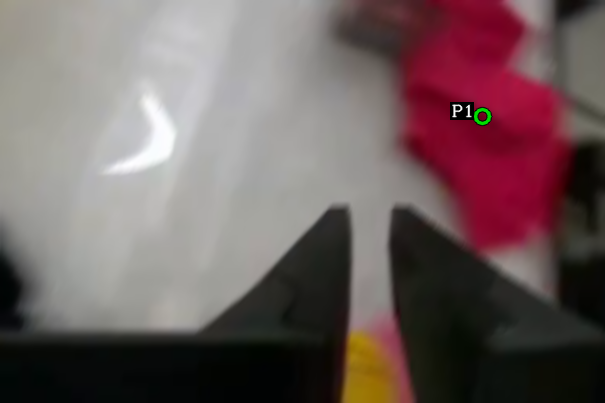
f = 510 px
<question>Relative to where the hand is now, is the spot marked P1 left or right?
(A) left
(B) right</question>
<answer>B</answer>
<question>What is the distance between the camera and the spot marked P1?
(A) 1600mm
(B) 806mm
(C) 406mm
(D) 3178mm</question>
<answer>C</answer>
